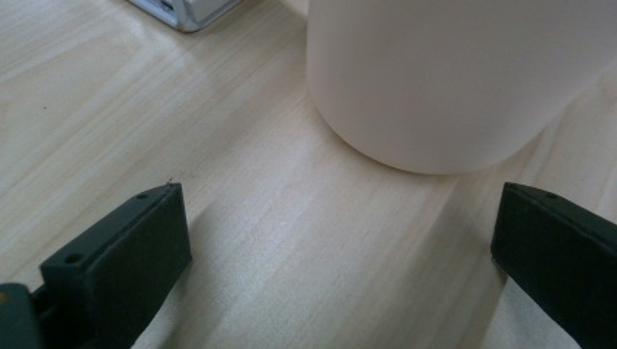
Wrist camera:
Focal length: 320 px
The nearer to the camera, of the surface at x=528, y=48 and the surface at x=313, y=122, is the surface at x=528, y=48.
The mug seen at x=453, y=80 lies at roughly 2.9 inches from the camera.
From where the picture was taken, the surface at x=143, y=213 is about 2.6 inches away.
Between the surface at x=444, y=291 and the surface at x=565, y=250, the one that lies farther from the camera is the surface at x=444, y=291.
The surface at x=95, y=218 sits 4.0 inches from the camera.
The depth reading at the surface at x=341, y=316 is 3.5 inches.
